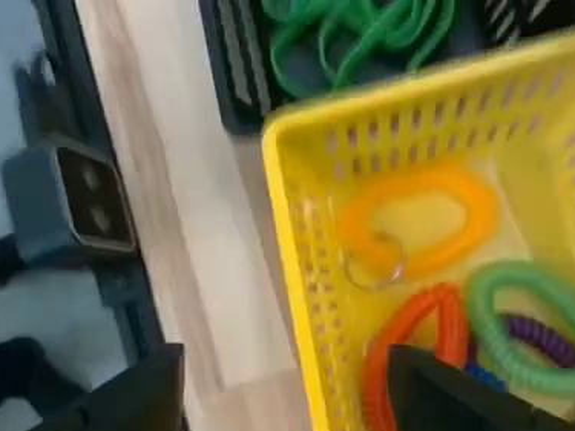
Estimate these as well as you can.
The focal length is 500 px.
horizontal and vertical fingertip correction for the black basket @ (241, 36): 1.0 cm left, 7.6 cm up.
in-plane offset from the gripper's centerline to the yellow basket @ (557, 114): 10.0 cm right, 4.9 cm up.
